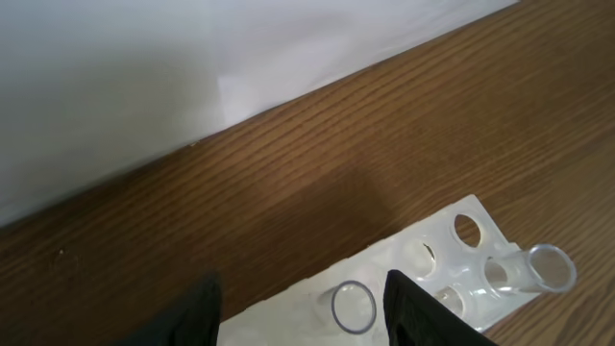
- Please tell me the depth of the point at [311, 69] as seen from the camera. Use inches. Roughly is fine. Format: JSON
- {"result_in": 10}
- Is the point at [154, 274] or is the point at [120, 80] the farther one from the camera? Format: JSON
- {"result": "point at [154, 274]"}
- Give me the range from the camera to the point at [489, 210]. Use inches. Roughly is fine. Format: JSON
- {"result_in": 10}
